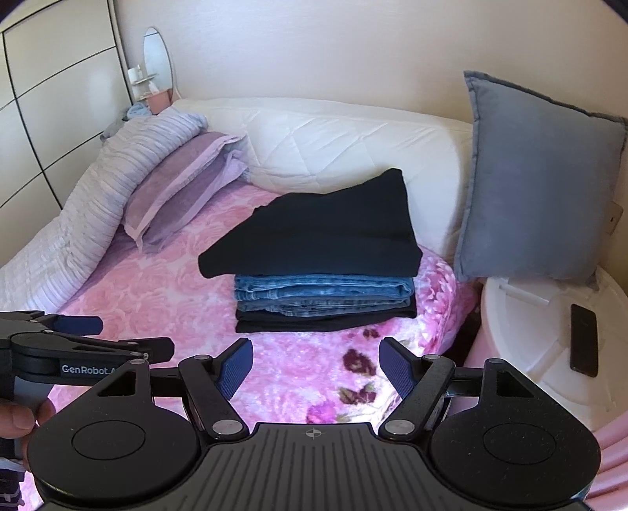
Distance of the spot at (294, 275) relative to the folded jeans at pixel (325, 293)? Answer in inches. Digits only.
2.4

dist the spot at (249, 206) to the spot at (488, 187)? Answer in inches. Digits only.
27.0

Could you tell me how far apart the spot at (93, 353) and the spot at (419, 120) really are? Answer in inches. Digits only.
29.2

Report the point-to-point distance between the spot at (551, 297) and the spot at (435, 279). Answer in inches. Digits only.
11.8

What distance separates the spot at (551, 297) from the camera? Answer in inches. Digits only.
20.1

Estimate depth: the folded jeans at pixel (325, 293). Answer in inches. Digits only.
19.9

